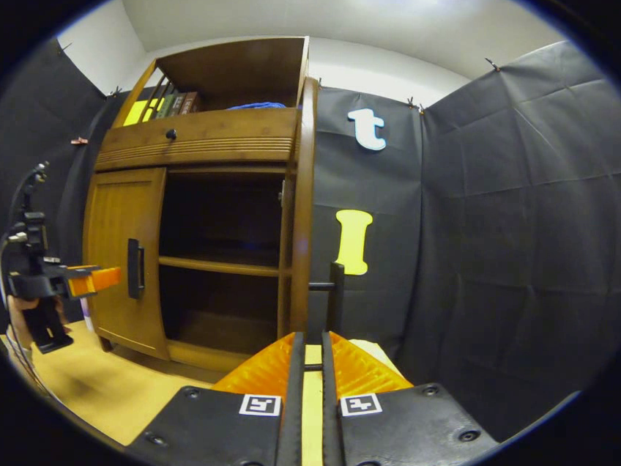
How far is the spot at pixel (x=357, y=154) from me, looking through this camera?
Answer: 102.9 centimetres
From the camera's point of view, which is nearer: the spot at pixel (x=367, y=74) or the spot at pixel (x=333, y=113)?
Answer: The spot at pixel (x=333, y=113)
Any idea how far the spot at pixel (x=367, y=74) is from the spot at pixel (x=322, y=158)?
Answer: 91.3 centimetres
Camera-wise, the spot at pixel (x=185, y=212) or the spot at pixel (x=132, y=157), which is closer?
Answer: The spot at pixel (x=132, y=157)
Compute the norm of the vector from the spot at pixel (x=132, y=157) to the spot at pixel (x=361, y=134).
Answer: 98.0 centimetres
